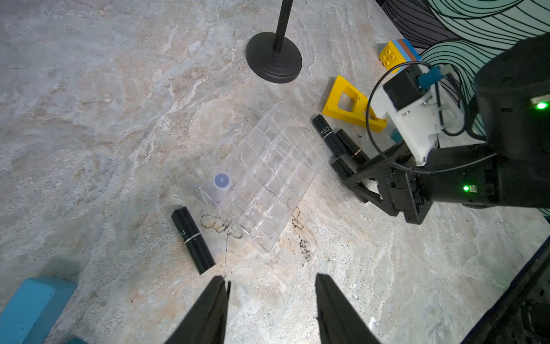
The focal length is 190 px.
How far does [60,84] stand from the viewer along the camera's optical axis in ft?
0.87

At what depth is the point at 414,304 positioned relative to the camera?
27.9cm

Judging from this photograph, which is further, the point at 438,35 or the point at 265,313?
the point at 438,35

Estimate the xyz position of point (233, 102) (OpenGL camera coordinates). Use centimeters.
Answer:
(-6.5, 11.4, -32.5)

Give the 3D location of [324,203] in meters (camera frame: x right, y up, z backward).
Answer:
(0.083, -0.042, -0.301)

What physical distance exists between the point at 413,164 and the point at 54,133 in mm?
435

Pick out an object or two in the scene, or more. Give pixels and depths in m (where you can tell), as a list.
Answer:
- clear organizer (277, 166)
- desk (119, 89): 0.285 m

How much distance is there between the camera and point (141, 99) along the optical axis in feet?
0.94

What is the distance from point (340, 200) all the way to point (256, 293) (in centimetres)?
17.6

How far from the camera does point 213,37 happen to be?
0.37 meters

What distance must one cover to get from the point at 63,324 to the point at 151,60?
336 millimetres

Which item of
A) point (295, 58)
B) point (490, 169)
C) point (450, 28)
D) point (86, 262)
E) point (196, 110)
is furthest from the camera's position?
point (450, 28)

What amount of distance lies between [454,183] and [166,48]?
1.440 ft

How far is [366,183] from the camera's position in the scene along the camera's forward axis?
295mm

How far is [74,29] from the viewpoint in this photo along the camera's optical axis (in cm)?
30.1

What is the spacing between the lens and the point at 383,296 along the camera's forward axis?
0.27m

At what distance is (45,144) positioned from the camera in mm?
236

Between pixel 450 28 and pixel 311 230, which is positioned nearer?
pixel 311 230
